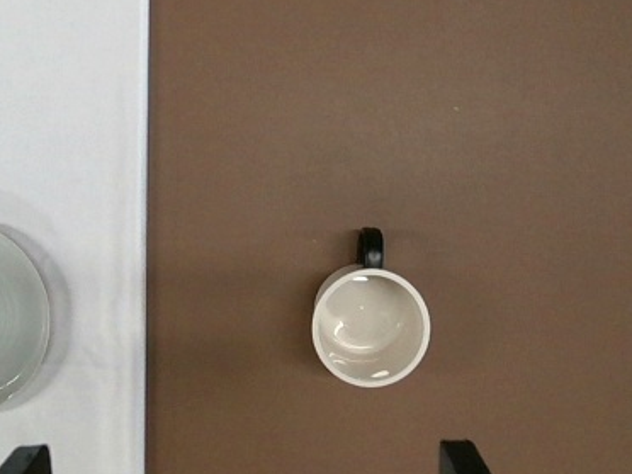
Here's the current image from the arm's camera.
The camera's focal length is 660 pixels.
Q: distance from camera to the white mug near (367, 325)? Reply in plain English.
A: The range from the camera to the white mug near (367, 325) is 61.6 centimetres.
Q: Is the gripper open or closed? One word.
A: Open
Q: How far is the spot at (75, 51) from me, looking through this camera? Reply in plain English.
A: In this image, the depth of the spot at (75, 51) is roughly 59.3 centimetres.
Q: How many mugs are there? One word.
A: One
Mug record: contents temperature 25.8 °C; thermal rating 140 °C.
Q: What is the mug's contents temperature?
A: 25.8 °C
Q: how far away is the white mug near (367, 325) from the spot at (401, 242)
Reply in plain English.
A: The distance separating the spot at (401, 242) and the white mug near (367, 325) is roughly 8.3 centimetres.
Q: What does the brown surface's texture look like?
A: The brown surface looks plain and mostly smooth, with no bold pattern.
